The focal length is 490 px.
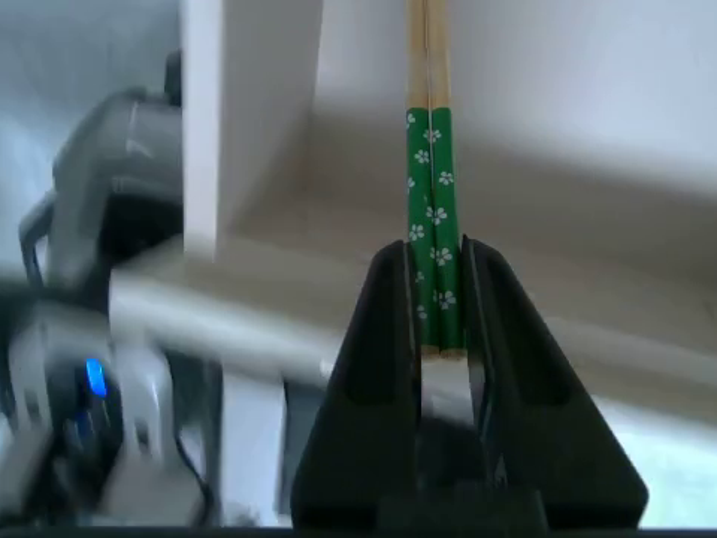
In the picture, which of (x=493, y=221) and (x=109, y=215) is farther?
(x=109, y=215)

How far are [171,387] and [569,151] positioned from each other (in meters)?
0.363

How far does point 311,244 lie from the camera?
30.7 cm

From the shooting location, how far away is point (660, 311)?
292 millimetres

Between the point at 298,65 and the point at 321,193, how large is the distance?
9.7 cm

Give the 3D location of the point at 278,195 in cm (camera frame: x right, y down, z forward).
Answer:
(-5.5, -5.2, 34.9)

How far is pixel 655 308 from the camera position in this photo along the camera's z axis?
0.295 meters

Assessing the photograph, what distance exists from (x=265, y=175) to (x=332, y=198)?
0.075 m

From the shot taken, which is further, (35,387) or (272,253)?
(35,387)

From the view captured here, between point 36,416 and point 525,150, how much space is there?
44.8cm

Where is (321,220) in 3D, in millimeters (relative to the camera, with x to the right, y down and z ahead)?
(-25, -34, 345)

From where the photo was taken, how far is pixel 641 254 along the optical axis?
356 millimetres

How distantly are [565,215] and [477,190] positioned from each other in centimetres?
6.9

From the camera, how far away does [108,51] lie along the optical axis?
2.522 feet

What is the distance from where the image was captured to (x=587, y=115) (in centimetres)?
33.4

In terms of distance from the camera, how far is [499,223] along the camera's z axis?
36.6 centimetres

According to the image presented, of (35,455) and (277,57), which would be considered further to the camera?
(35,455)

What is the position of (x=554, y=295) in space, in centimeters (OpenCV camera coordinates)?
(12.0, 1.6, 29.0)

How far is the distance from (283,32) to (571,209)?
234 millimetres

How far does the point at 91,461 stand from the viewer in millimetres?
437

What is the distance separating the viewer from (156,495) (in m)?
0.415

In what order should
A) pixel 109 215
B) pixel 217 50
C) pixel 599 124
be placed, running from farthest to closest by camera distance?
pixel 109 215 > pixel 599 124 > pixel 217 50

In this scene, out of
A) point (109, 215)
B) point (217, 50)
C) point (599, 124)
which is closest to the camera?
point (217, 50)
